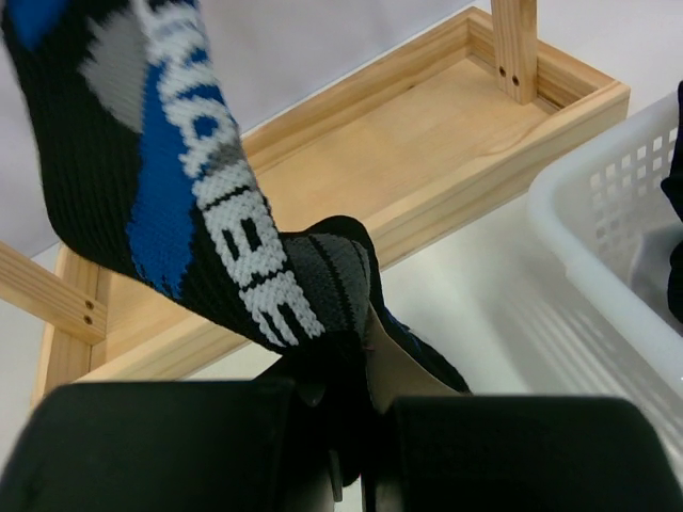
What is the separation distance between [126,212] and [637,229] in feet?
0.968

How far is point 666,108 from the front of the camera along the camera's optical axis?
9.06 inches

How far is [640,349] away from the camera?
0.563 ft

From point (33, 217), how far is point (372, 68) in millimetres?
535

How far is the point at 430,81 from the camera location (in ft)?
1.639

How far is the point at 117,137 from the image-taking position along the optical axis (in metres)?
0.091

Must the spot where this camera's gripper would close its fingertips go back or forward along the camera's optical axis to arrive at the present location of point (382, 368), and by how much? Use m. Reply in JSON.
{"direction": "back", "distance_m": 0.064}

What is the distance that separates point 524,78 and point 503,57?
0.033 meters

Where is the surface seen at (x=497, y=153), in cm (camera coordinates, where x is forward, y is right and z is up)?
(33.3, 12.1, 8.3)

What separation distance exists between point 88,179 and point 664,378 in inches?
8.34

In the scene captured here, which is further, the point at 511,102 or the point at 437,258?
the point at 511,102

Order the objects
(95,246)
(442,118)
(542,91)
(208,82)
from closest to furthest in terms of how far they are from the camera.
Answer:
(208,82)
(95,246)
(542,91)
(442,118)

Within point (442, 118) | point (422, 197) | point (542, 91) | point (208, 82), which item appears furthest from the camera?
point (442, 118)

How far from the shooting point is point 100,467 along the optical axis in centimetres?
3.1

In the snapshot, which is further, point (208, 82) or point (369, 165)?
point (369, 165)

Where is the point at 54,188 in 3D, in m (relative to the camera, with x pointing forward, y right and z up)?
(0.109, -0.077, 0.018)

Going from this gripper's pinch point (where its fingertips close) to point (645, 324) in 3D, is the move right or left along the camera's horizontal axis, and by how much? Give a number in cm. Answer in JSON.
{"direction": "right", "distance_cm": 12.5}

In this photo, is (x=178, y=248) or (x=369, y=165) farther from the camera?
(x=369, y=165)

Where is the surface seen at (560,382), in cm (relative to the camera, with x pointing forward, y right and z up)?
(26.7, 13.8, -8.1)

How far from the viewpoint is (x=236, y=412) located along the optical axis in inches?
1.30

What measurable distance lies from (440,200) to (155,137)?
27.6 cm

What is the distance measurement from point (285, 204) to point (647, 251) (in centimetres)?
33.4

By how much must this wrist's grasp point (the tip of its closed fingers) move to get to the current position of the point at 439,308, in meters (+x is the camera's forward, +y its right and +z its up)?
(0.179, 0.072, -0.022)

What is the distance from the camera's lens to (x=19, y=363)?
48.0 centimetres

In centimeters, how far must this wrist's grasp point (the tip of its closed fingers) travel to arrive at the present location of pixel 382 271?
22.2

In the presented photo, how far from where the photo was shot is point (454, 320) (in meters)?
0.318

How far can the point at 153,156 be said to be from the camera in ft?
0.281
